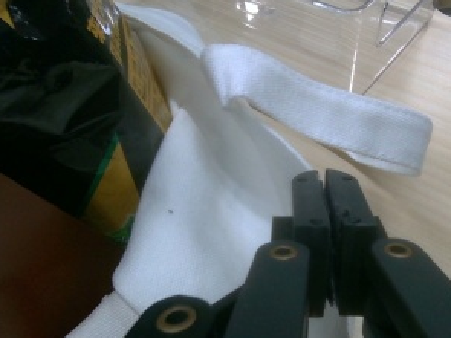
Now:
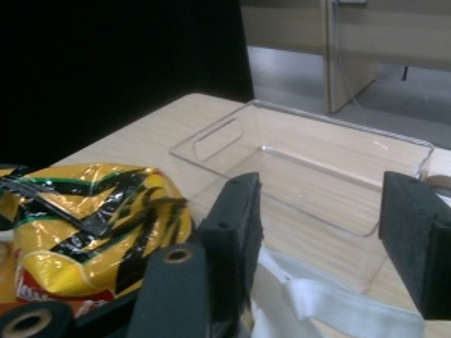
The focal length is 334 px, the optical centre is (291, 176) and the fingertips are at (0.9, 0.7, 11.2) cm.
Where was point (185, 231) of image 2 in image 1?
out of view
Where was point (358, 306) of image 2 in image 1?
[330, 98]
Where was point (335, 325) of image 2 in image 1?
[288, 120]
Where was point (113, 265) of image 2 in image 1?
out of view
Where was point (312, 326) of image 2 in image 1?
[248, 116]
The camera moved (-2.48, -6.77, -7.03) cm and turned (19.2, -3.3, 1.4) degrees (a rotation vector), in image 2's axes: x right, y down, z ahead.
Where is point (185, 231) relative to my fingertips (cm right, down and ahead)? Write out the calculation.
In image 1: out of view, so can't triangulate
Estimated depth ≈ 15.2 cm
Right of the camera = (x - centre x) · depth / focal length = (185 - 291) · 15.2 / 334 = -4.8 cm
Down from the camera = (y - centre y) · depth / focal length = (231 - 176) · 15.2 / 334 = 2.5 cm
From the fingertips = (right, down, depth) - fingertips = (-4.8, 2.5, 15.2) - (0.9, 0.7, 11.2) = (-5.7, 1.8, 4.0) cm
Between the fingers? no
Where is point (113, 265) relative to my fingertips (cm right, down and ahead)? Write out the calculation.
In image 1: out of view, so can't triangulate
Estimated depth ≈ 14.1 cm
Right of the camera = (x - centre x) · depth / focal length = (113 - 291) · 14.1 / 334 = -7.5 cm
Down from the camera = (y - centre y) · depth / focal length = (265 - 176) · 14.1 / 334 = 3.8 cm
From the fingertips = (right, down, depth) - fingertips = (-7.5, 3.8, 14.1) - (0.9, 0.7, 11.2) = (-8.4, 3.1, 2.9) cm
Between the fingers? no
